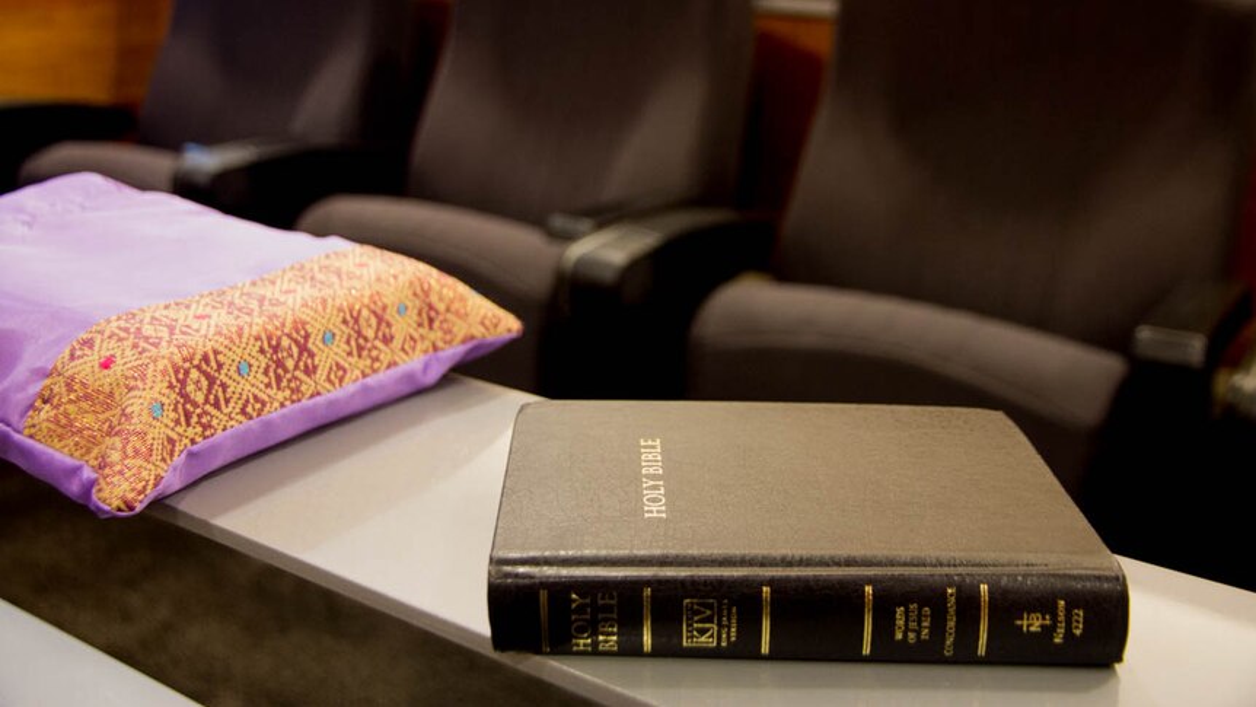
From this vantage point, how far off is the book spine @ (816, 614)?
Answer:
24.9 inches
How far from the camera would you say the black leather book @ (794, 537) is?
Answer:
25.6 inches
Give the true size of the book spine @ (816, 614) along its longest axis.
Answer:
9.5 inches
